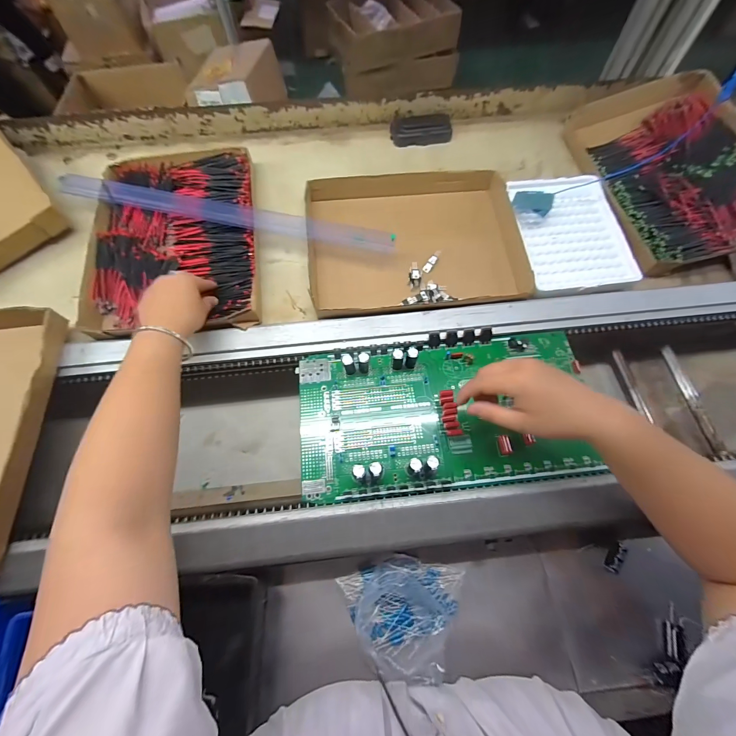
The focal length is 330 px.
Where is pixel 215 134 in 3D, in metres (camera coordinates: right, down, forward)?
(-0.274, -0.422, 0.600)

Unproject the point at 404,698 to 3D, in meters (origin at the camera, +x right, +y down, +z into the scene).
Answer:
(0.028, 0.250, 0.245)

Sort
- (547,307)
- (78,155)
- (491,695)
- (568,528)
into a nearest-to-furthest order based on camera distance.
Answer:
(491,695) → (568,528) → (547,307) → (78,155)

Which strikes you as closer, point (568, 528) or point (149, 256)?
point (568, 528)

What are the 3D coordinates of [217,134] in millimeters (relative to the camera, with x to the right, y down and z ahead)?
(-272, -420, 600)

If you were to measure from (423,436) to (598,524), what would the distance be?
220mm

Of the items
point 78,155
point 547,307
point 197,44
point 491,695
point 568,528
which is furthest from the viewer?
point 197,44

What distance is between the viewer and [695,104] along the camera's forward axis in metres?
0.534

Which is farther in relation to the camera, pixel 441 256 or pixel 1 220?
pixel 1 220

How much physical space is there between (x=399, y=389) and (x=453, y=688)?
0.281 meters

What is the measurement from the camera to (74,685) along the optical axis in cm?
16.6

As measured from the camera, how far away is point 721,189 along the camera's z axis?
0.496m

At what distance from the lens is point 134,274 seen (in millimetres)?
473

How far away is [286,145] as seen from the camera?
0.593 meters

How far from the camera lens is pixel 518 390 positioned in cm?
29.1

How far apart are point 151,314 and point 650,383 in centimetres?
73.8

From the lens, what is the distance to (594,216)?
0.522 m

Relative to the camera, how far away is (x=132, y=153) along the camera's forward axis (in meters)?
0.602

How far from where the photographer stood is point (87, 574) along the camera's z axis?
0.674ft

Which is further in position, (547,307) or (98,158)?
(98,158)

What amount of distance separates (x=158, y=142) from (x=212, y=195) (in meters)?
0.216

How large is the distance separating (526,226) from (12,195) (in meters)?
0.911

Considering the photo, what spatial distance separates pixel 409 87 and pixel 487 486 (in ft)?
8.448
